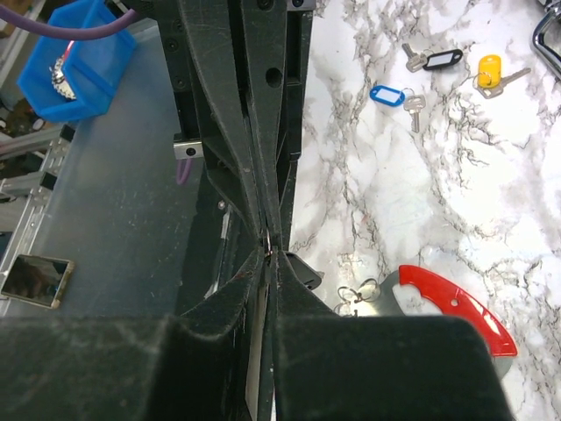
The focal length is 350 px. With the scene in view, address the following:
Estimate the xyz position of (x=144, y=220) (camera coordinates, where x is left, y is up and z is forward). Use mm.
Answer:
(217, -13, 538)

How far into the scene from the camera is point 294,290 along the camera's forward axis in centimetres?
9.8

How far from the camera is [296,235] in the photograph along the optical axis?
41.5 cm

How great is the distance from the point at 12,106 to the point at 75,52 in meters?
1.458

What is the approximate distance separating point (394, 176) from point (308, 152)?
11.9cm

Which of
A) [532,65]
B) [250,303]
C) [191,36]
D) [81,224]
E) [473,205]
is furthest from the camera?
[81,224]

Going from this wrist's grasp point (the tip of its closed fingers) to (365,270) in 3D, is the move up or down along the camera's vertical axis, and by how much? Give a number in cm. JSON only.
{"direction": "down", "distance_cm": 4.2}

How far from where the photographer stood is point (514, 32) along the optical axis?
395mm

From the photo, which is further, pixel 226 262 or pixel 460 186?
pixel 226 262

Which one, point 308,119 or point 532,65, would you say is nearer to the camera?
point 532,65

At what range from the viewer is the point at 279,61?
160mm

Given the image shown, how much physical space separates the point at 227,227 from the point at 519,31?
0.422m

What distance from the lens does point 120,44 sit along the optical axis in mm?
734

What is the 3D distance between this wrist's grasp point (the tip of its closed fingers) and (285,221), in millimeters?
282

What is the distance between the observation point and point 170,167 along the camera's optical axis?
0.560 meters

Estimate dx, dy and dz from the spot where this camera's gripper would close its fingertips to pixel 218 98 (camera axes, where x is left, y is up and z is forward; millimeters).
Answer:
(23, 72, 8)

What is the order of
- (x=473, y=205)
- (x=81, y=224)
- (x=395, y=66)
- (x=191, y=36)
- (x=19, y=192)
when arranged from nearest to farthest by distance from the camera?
1. (x=191, y=36)
2. (x=473, y=205)
3. (x=395, y=66)
4. (x=81, y=224)
5. (x=19, y=192)

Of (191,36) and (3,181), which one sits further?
(3,181)

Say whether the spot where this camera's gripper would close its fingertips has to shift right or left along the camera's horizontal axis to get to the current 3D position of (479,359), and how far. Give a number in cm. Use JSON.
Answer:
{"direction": "right", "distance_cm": 2.4}

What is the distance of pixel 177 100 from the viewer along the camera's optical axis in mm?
190

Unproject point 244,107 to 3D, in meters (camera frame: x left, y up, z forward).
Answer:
(0.018, 0.050, 0.164)

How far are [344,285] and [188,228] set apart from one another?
0.789 feet

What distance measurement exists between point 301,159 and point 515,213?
247 millimetres

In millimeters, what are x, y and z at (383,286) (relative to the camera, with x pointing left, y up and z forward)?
(-102, -75, 348)

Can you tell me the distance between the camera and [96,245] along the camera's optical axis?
22.22 inches

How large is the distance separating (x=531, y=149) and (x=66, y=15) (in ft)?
2.964

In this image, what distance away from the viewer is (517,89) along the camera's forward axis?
0.369 m
